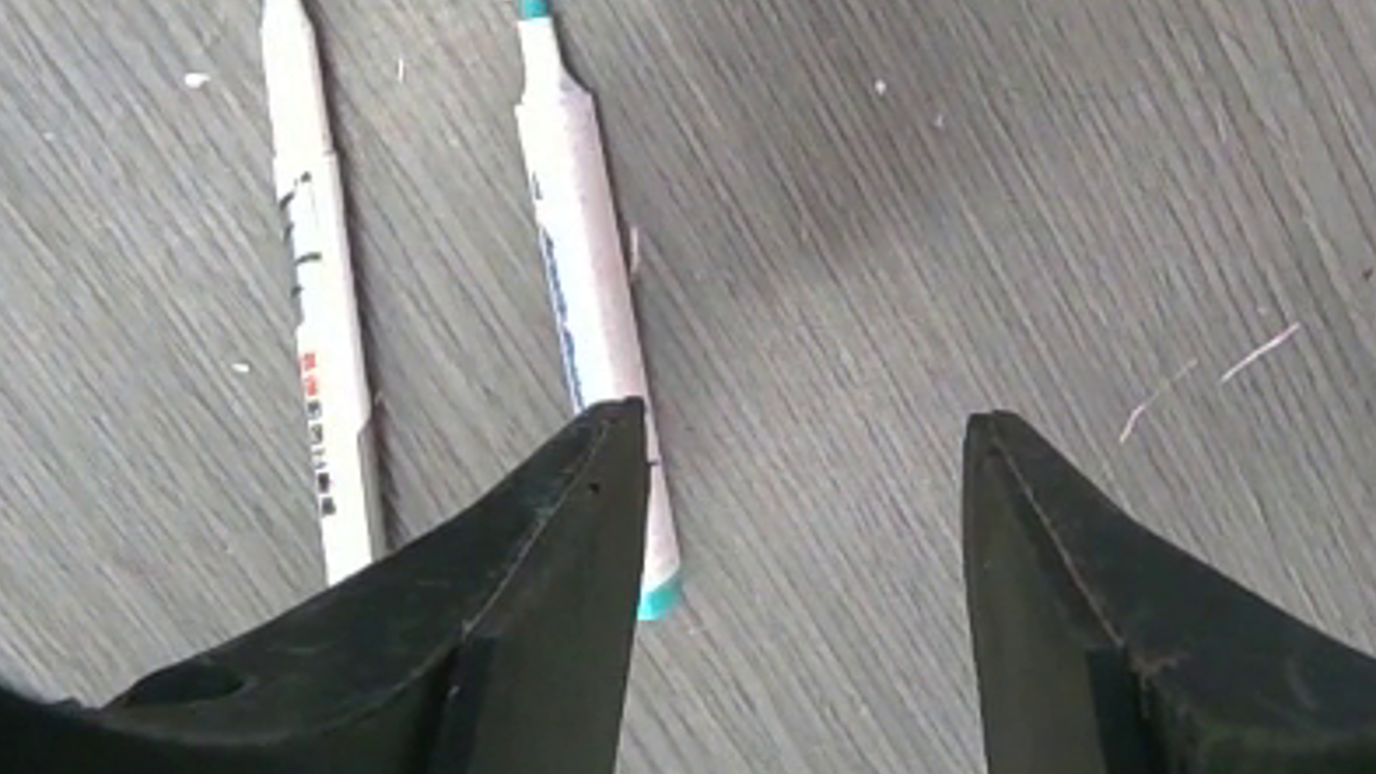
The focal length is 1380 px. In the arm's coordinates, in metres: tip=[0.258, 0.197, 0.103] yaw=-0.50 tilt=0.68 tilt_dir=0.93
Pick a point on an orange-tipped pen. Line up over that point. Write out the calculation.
Orange-tipped pen: pixel (316, 292)
Where the gripper would land: (749, 269)
Error right in the picture ≈ -0.071 m
Error up in the picture ≈ -0.001 m
Picture right, in the arm's axes = (cos(yaw), sin(yaw)) = (cos(-0.50), sin(-0.50)) = (0.878, -0.479)
Picture up, in the arm's axes = (-sin(yaw), cos(yaw)) = (0.479, 0.878)
Move = error right × picture right + error up × picture up = -0.071 × (0.878, -0.479) + (-0.001) × (0.479, 0.878) = (-0.063, 0.033) m
Goal = tip + move = (0.258, 0.197) + (-0.063, 0.033) = (0.195, 0.230) m
Length of the move = √((-0.063)² + 0.033²) = 0.071 m
Already lined up (within 0.02 m)? 0.071 ≥ 0.02, so no
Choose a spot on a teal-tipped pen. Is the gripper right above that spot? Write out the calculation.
Teal-tipped pen: pixel (579, 257)
Where the gripper would land: (749, 269)
Error right in the picture ≈ -0.028 m
Error up in the picture ≈ 0.004 m
Picture right, in the arm's axes = (cos(yaw), sin(yaw)) = (cos(-0.50), sin(-0.50)) = (0.878, -0.479)
Picture up, in the arm's axes = (-sin(yaw), cos(yaw)) = (0.479, 0.878)
Move = error right × picture right + error up × picture up = -0.028 × (0.878, -0.479) + 0.004 × (0.479, 0.878) = (-0.023, 0.017) m
Goal = tip + move = (0.258, 0.197) + (-0.023, 0.017) = (0.235, 0.214) m
Length of the move = √((-0.023)² + 0.017²) = 0.029 m
Lined up (within 0.02 m)? 0.029 ≥ 0.02, so no
